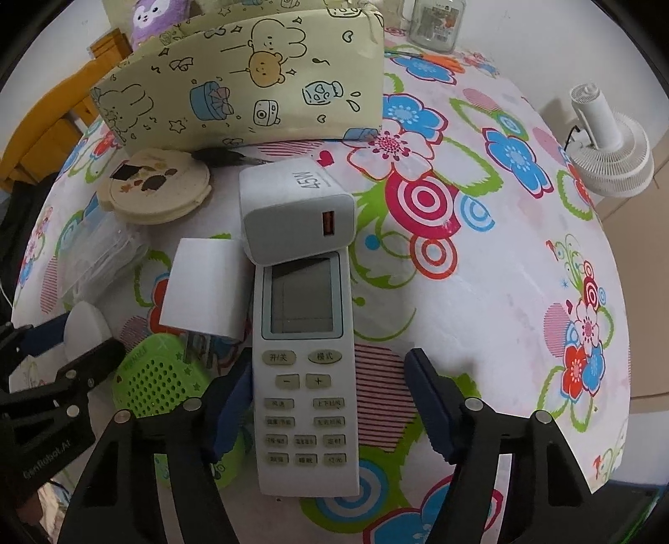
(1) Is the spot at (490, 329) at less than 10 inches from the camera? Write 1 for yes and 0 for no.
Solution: 1
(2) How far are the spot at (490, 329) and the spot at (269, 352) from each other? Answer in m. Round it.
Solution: Around 0.12 meters, point to point.
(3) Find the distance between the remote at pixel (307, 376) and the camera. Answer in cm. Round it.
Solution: 10 centimeters from the camera.
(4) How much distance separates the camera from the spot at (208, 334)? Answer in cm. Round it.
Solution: Close to 10 centimeters.
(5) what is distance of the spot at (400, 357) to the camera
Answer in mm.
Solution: Looks like 120 millimeters.
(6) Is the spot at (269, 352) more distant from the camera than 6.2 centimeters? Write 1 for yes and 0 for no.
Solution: 1
